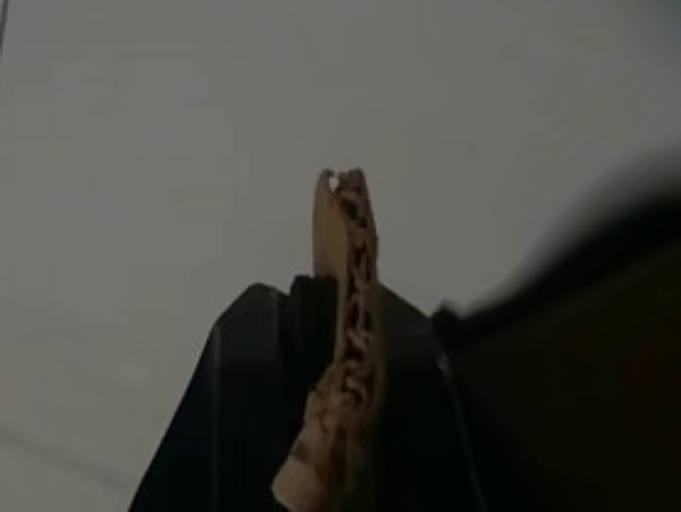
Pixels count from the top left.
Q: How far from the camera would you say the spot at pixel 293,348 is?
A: 3.5 inches
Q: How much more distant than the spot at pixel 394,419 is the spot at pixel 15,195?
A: 26.1 inches
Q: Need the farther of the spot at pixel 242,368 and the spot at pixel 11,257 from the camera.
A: the spot at pixel 11,257
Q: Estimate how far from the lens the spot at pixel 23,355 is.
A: 32.3 inches
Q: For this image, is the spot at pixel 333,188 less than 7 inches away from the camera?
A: yes
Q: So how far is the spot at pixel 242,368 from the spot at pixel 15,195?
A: 27.7 inches
